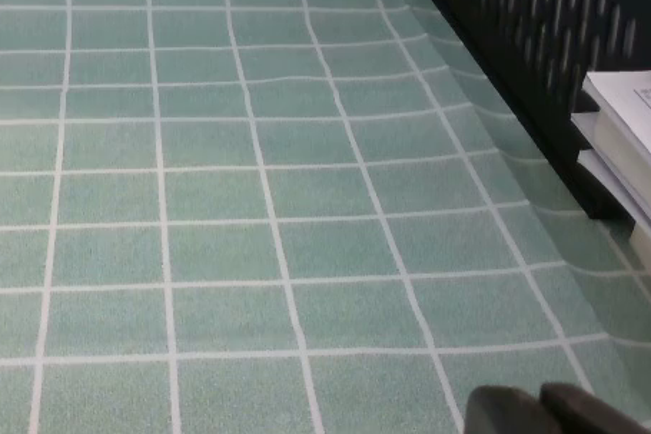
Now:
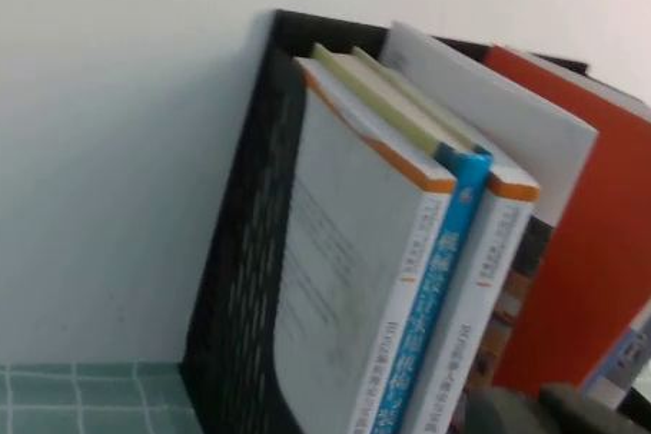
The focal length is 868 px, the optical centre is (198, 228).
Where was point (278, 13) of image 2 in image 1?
out of view
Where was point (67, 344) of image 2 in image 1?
out of view
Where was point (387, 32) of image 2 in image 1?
out of view
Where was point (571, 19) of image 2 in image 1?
out of view
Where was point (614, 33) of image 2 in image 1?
out of view
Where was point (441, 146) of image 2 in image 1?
out of view
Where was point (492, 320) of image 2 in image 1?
out of view
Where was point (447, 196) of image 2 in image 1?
out of view
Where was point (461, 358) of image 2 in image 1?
out of view
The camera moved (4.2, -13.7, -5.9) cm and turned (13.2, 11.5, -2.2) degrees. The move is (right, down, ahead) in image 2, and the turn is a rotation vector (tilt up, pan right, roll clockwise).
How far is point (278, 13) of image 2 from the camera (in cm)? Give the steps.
Match in image 1: out of view, so can't triangulate
Depth ≈ 56.8 cm
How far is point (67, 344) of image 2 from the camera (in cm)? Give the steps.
Match in image 1: out of view, so can't triangulate
Depth ≈ 66.3 cm
